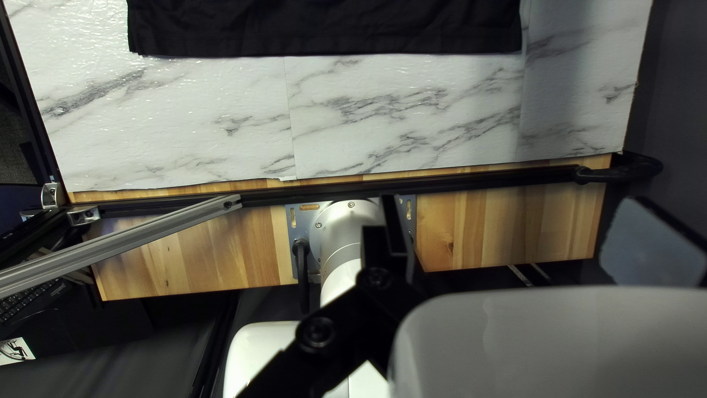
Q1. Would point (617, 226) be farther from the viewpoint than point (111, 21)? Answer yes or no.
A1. no

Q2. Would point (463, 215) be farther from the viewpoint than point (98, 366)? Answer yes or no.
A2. no

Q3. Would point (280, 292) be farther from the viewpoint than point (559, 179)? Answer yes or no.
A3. yes

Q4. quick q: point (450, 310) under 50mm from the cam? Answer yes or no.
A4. no

